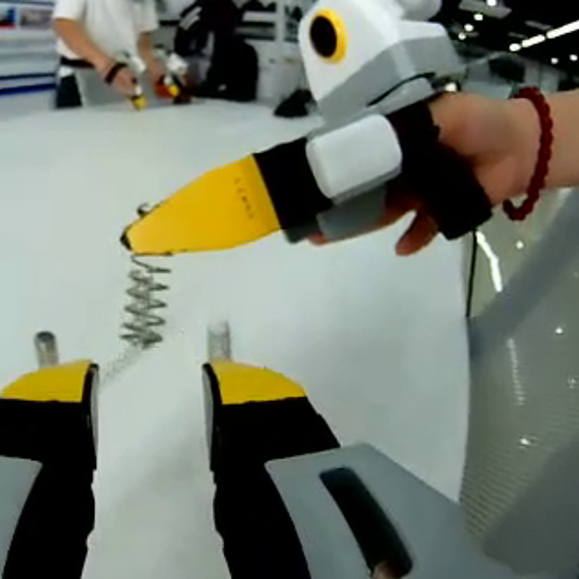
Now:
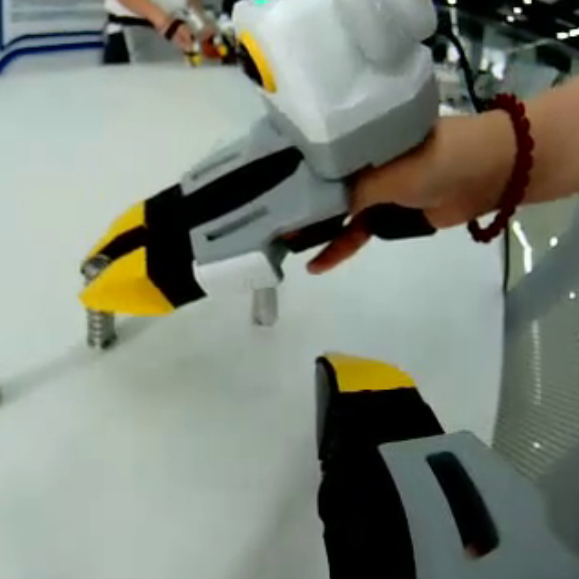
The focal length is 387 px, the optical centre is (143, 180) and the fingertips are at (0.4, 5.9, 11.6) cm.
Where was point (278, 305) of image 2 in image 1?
[231, 335]
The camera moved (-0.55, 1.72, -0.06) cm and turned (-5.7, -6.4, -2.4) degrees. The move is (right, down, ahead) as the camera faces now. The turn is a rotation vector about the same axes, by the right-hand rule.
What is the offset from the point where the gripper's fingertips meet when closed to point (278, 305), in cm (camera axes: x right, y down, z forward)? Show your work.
In image 1: (231, 335)
Lens distortion: too large to triangulate
Estimated depth ≈ 24.3 cm
Right of the camera ≈ 9.2 cm
Down from the camera ≈ 8.6 cm
Offset = (right, down, depth) − fingertips = (9.2, 8.6, 24.3) − (0.4, 5.9, 11.6) = (8.8, 2.7, 12.7) cm
Is that point where the fingertips would close? no
